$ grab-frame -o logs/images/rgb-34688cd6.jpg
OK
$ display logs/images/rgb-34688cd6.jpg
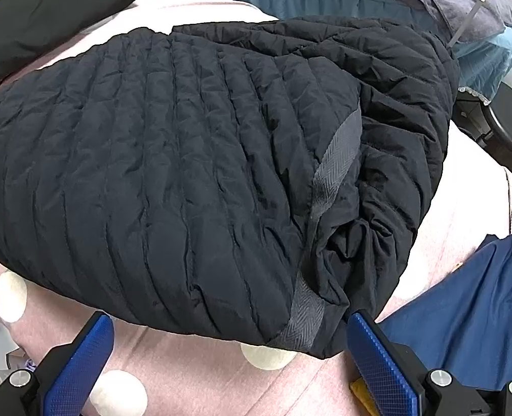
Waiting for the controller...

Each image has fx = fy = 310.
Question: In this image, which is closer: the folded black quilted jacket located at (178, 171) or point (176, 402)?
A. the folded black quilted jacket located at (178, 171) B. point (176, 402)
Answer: A

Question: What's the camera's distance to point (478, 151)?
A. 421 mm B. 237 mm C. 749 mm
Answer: A

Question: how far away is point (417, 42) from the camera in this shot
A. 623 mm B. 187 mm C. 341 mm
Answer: B

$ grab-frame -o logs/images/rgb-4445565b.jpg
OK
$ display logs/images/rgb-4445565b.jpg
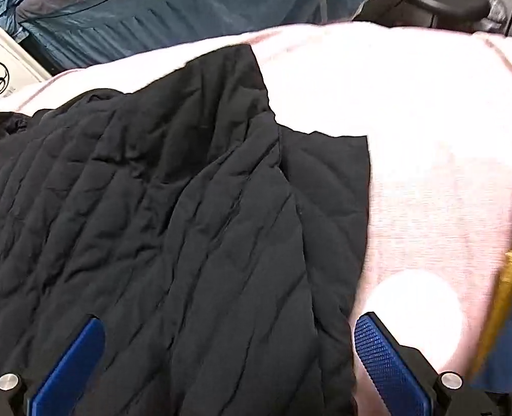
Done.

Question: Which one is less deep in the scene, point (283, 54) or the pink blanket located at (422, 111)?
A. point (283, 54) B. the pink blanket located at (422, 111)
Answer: B

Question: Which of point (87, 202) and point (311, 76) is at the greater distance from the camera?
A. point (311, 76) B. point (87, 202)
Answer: A

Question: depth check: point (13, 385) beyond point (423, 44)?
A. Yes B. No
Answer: B

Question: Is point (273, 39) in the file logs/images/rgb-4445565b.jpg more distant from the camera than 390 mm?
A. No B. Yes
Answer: A

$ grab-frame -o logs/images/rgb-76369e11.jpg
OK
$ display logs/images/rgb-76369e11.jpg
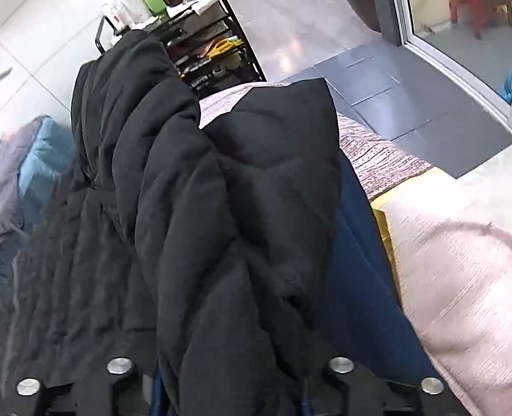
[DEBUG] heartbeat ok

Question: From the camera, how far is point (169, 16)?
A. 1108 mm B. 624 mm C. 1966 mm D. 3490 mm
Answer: B

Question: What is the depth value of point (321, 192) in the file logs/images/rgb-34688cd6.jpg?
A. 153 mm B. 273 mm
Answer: A

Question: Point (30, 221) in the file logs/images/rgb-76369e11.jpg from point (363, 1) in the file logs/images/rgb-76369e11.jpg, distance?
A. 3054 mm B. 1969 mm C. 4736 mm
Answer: B

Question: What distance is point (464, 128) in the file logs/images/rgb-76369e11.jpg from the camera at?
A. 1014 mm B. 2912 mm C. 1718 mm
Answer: A

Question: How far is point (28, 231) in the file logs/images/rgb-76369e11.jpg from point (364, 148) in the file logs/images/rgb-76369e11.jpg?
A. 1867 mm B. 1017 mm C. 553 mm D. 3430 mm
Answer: B

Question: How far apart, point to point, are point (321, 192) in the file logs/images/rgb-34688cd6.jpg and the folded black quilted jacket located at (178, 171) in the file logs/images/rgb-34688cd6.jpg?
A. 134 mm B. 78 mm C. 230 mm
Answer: B

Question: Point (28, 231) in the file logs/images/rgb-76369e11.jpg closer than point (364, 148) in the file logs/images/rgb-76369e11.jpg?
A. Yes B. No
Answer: B

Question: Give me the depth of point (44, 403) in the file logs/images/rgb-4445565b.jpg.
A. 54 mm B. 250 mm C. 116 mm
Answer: A

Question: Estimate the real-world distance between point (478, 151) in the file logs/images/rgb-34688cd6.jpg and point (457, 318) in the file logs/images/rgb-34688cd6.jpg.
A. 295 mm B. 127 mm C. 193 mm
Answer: A

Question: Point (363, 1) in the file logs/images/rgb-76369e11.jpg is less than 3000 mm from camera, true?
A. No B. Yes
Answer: B

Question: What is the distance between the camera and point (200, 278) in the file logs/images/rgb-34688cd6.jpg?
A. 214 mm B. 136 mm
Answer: B

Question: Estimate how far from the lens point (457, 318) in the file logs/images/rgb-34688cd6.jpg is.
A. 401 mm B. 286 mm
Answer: B

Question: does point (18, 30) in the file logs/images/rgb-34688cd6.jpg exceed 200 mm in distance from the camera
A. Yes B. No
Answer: A

